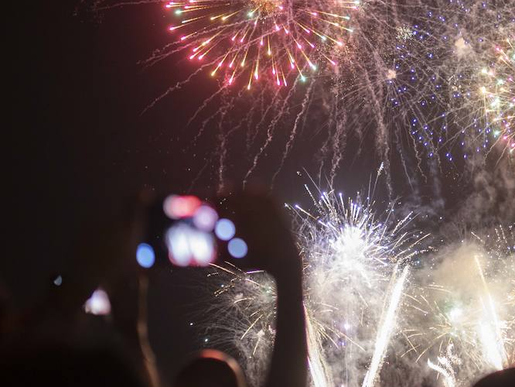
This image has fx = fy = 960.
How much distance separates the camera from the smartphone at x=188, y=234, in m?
The depth is 1.22 m.
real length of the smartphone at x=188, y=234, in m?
My estimate is 0.13 m.
